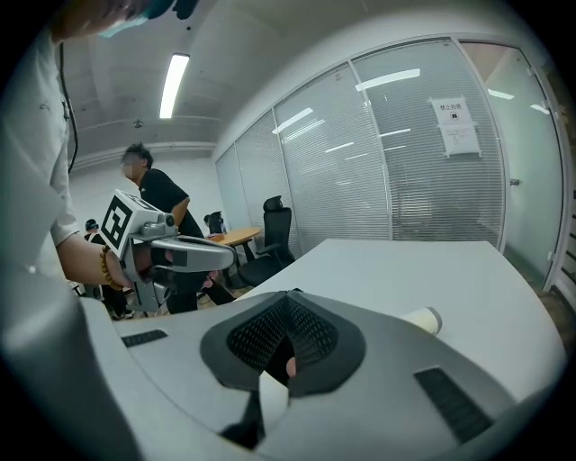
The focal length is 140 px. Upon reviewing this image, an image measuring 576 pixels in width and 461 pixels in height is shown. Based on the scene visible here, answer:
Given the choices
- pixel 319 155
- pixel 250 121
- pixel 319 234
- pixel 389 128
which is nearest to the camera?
pixel 389 128

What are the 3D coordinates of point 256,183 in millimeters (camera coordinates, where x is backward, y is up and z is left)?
(-2062, 712, 511)

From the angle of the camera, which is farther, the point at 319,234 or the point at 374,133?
the point at 319,234

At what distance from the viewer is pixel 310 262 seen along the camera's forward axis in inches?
25.87

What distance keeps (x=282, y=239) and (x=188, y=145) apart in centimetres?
282.5

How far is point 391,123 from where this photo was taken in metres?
0.777

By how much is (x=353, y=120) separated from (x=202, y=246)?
1.449 metres

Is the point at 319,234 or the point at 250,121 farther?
the point at 250,121

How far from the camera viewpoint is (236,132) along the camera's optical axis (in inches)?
82.13

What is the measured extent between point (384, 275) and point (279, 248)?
106.3 cm

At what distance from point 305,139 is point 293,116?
0.349 metres

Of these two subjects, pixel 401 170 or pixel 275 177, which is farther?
pixel 275 177

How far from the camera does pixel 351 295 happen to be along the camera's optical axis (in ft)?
1.232

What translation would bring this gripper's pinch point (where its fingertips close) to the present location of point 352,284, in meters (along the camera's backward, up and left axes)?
(-0.318, -0.140, -0.222)

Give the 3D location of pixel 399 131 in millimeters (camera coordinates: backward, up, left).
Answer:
(-767, 760, -862)

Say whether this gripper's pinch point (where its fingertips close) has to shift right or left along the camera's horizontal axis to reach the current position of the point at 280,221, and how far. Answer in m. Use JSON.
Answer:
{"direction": "left", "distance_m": 0.087}

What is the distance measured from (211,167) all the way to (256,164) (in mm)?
1811

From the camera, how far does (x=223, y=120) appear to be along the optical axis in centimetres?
226.0

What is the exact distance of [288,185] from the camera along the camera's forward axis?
1662 millimetres

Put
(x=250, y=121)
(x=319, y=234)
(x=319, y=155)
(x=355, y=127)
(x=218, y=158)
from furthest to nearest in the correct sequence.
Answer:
(x=218, y=158)
(x=250, y=121)
(x=319, y=234)
(x=319, y=155)
(x=355, y=127)

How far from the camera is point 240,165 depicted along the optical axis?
2.238m

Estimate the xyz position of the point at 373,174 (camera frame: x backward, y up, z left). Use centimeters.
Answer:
(-101.3, 46.2, -71.8)

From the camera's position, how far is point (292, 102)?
128.1 centimetres

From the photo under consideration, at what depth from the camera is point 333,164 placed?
122.9 cm

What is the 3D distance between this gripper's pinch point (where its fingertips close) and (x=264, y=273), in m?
1.161

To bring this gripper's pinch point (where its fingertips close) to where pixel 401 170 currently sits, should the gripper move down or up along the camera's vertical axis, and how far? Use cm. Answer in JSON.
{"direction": "up", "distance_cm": 51.2}

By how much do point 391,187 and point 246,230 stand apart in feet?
6.715
